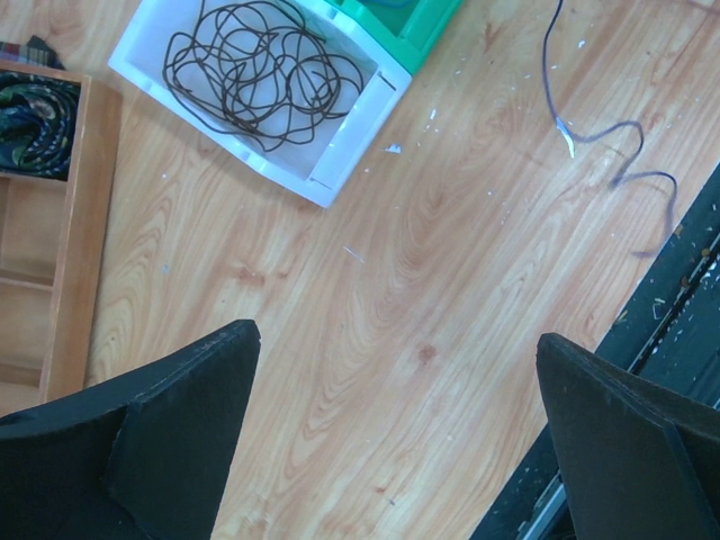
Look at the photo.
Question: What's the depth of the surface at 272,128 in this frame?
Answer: roughly 41.3 centimetres

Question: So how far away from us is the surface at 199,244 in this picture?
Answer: roughly 44.5 centimetres

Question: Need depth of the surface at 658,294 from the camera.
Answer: roughly 37.0 centimetres

